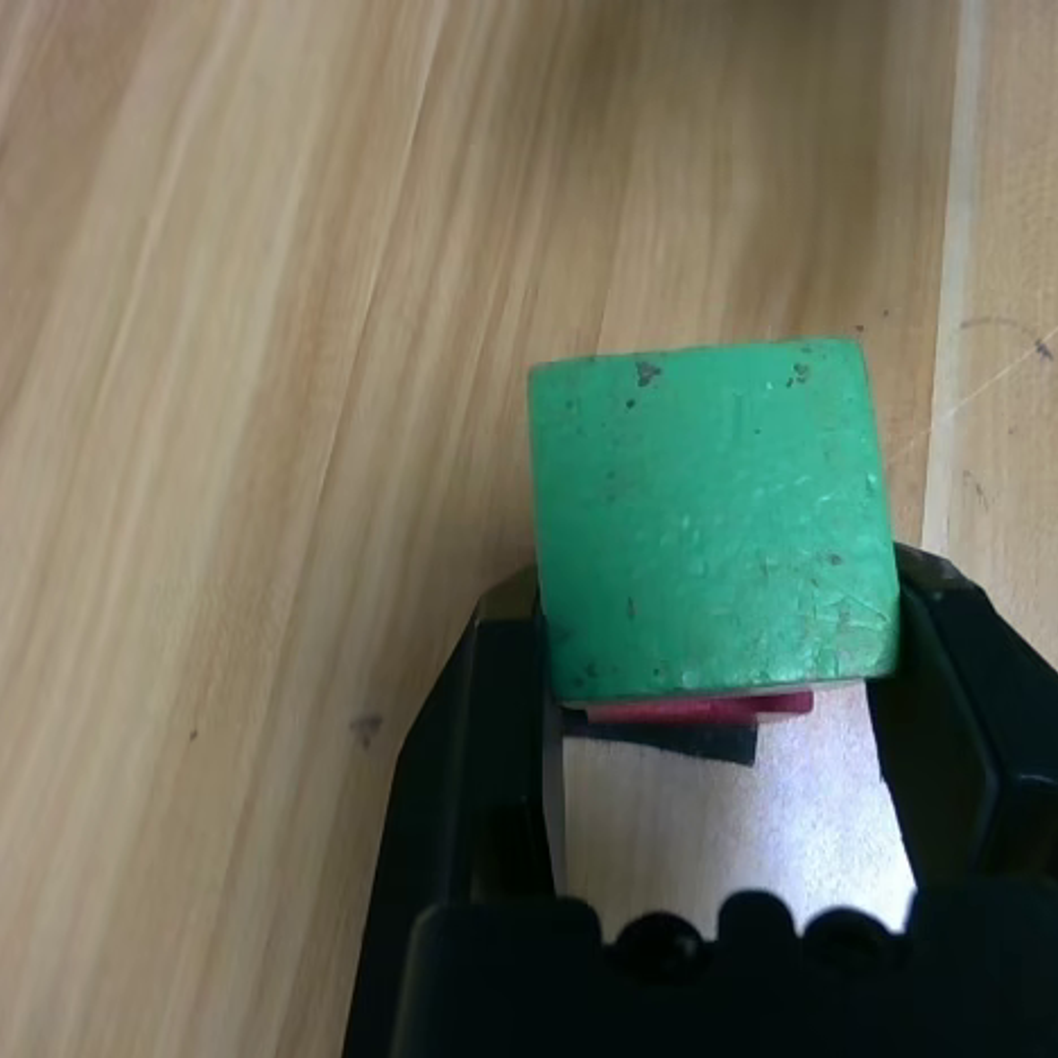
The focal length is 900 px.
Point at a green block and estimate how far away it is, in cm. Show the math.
Pixel: (715, 548)
Opposite edges: (536, 534), (887, 507)
Apparent size = √((887 − 536)² + (534 − 507)²) = 352 px
Real size ≈ 4.2 cm
Distance = focal length × real size / apparent size = 900 × 4.2 / 352 = 10.7 cm
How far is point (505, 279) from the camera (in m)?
0.228
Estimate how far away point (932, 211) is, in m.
0.227
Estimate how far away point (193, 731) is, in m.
0.204
